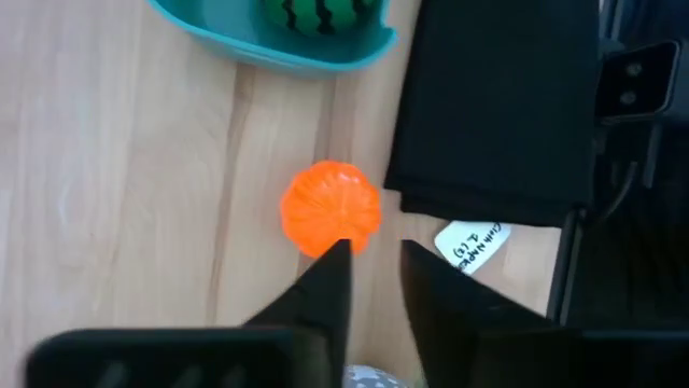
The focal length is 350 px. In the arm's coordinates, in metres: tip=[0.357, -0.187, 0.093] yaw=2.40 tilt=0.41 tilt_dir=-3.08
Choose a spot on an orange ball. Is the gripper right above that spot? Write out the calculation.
Orange ball: at (331, 199)
Spot straight below the gripper: (333, 230)
Offset right in the image ≈ 0.000 m
Offset up in the image ≈ 0.013 m
Image right, in the arm's axes = (cos(yaw), sin(yaw)) = (cos(2.40), sin(2.40)) = (-0.737, 0.675)
Image up, in the arm's axes = (-sin(yaw), cos(yaw)) = (-0.675, -0.737)
Move = offset right × image right + offset up × image up = 0.000 × (-0.737, 0.675) + 0.013 × (-0.675, -0.737) = (-0.009, -0.010) m
Goal = tip + move = (0.357, -0.187) + (-0.009, -0.010) = (0.348, -0.197) m
Distance to move = √((-0.009)² + (-0.010)²) = 0.013 m
Lined up (within 0.02 m)? 0.013 < 0.02, so yes
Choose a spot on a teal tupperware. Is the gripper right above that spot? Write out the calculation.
Teal tupperware: at (230, 25)
Spot straight below the gripper: (333, 230)
Offset right in the image ≈ -0.046 m
Offset up in the image ≈ 0.103 m
Image right, in the arm's axes = (cos(yaw), sin(yaw)) = (cos(2.40), sin(2.40)) = (-0.737, 0.675)
Image up, in the arm's axes = (-sin(yaw), cos(yaw)) = (-0.675, -0.737)
Move = offset right × image right + offset up × image up = -0.046 × (-0.737, 0.675) + 0.103 × (-0.675, -0.737) = (-0.036, -0.107) m
Goal = tip + move = (0.357, -0.187) + (-0.036, -0.107) = (0.321, -0.294) m
Distance to move = √((-0.036)² + (-0.107)²) = 0.113 m
Lined up (within 0.02 m)? 0.113 ≥ 0.02, so no
